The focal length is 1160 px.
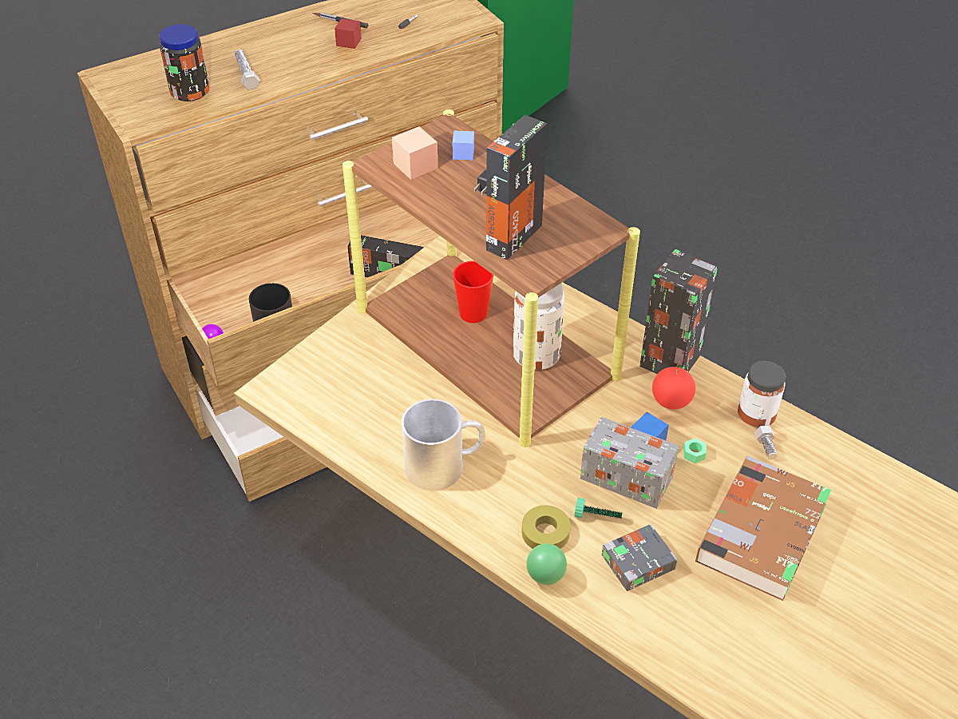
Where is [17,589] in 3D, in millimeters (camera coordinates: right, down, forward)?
(-978, 486, 2449)

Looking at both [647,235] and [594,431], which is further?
[647,235]

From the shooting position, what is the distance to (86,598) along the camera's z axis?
243.2 cm

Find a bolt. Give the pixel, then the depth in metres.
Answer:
[766,440], 1.778 metres

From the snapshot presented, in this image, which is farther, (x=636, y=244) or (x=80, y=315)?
(x=80, y=315)

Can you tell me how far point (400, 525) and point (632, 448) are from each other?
985 mm

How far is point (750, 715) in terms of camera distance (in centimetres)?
148.5

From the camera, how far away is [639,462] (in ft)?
5.503

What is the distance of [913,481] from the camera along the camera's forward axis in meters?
1.748

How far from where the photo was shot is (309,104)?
227.5cm

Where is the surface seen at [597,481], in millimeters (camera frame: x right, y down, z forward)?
(178, 183, 1734)

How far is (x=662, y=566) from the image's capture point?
161.3 centimetres

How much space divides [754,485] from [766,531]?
83mm

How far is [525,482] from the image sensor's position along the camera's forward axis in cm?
174.5

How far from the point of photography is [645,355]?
1889 mm

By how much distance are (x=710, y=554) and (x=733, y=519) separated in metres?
0.068

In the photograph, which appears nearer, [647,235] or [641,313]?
[641,313]

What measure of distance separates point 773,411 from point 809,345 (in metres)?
1.224
